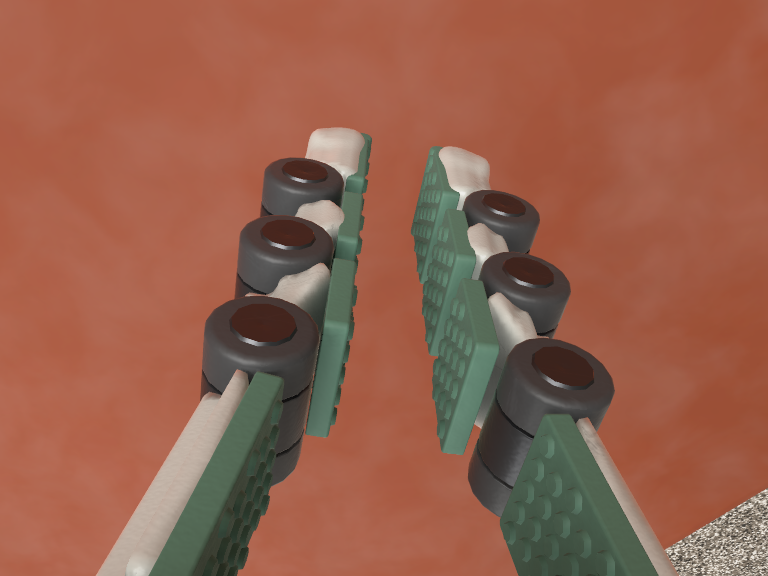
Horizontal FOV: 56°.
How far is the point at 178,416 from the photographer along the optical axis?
0.349m

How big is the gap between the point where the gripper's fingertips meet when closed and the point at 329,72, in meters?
0.128

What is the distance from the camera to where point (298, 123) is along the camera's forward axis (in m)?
0.268

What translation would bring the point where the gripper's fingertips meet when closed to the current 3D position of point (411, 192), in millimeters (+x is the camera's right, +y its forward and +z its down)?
(9, 135, -24)

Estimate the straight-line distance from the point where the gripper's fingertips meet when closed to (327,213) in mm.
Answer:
29

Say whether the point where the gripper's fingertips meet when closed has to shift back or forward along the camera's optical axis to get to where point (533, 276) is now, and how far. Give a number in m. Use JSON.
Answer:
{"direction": "back", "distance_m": 0.033}

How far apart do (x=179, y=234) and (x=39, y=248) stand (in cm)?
5.9

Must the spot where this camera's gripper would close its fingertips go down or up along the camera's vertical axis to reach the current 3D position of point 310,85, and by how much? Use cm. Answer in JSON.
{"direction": "up", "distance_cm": 6.0}

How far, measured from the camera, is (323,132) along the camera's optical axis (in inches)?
5.96

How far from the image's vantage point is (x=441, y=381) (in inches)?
4.59

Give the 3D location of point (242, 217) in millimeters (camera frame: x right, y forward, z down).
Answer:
(-57, 290, -28)

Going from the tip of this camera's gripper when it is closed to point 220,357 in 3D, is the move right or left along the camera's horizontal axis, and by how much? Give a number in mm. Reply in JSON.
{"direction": "left", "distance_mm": 22}

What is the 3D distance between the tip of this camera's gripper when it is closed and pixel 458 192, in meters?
0.016

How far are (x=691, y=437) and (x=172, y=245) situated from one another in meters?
0.266

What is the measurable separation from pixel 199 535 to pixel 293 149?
221 millimetres

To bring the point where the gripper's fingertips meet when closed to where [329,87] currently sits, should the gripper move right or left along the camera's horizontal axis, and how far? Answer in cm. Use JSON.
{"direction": "left", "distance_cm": 2.2}

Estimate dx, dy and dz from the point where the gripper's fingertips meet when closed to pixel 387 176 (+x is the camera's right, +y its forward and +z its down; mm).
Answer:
(-1, 131, -30)

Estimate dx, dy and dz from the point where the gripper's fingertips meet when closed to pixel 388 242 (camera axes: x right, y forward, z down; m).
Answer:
(0.000, 0.148, -0.005)

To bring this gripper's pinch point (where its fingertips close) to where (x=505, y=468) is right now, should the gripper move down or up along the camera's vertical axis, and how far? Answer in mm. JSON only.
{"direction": "down", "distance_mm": 39}

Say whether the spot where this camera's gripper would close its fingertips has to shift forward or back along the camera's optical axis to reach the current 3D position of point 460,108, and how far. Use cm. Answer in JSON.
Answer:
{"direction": "forward", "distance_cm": 11.7}
